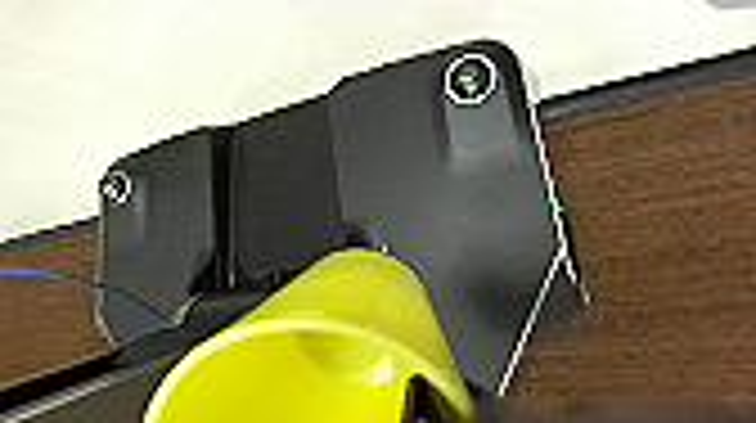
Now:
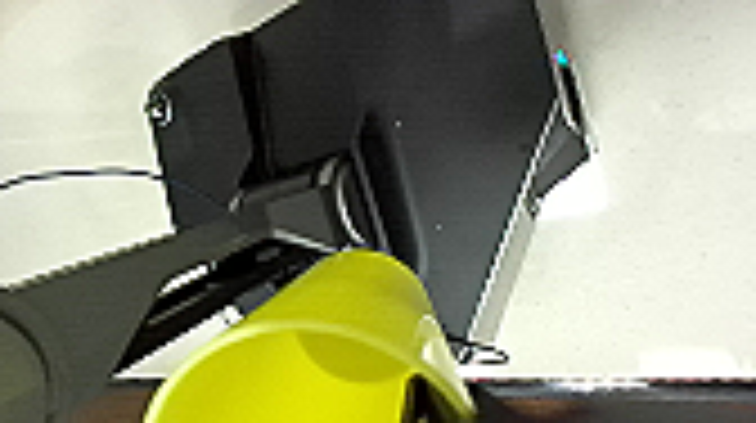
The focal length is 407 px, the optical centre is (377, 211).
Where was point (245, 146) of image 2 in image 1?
[206, 242]
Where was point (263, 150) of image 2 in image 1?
[226, 251]
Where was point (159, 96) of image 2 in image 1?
[119, 174]
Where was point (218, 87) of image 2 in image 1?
[188, 176]
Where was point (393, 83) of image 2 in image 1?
[385, 205]
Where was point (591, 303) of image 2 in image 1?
out of view
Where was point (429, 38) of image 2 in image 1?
[428, 166]
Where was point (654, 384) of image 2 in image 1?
out of view
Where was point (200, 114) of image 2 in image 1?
[161, 201]
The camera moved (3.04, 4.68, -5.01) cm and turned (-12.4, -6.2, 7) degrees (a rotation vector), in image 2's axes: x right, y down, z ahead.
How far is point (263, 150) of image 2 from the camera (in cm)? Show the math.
Match in image 1: (226, 251)
Lens distortion: small
With the camera's turn undone = (226, 251) rotated by (12.4, 6.2, -7) degrees = (275, 178)
Parallax in y = 178 − 150 = 28 px
Pixels from centre = 178 − 211 = -33 px
Depth = (focal length × move down − pixels from centre × move ahead) / parallax = (407 × 4.68 − (-33) × (-5.01)) / 28 = (1904.76 − 165.33) / 28 = 1739.43 / 28 = 62.1 cm
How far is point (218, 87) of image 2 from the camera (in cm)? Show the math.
Match in image 1: (188, 176)
Lens distortion: small
With the camera's turn undone = (188, 176) rotated by (12.4, 6.2, -7) degrees = (225, 109)
Parallax in y = 109 − 87 = 22 px
Pixels from centre = 109 − 211 = -102 px
Depth = (focal length × move down − pixels from centre × move ahead) / parallax = (407 × 4.68 − (-102) × (-5.01)) / 22 = (1904.76 − 511.02) / 22 = 1393.74 / 22 = 63.4 cm
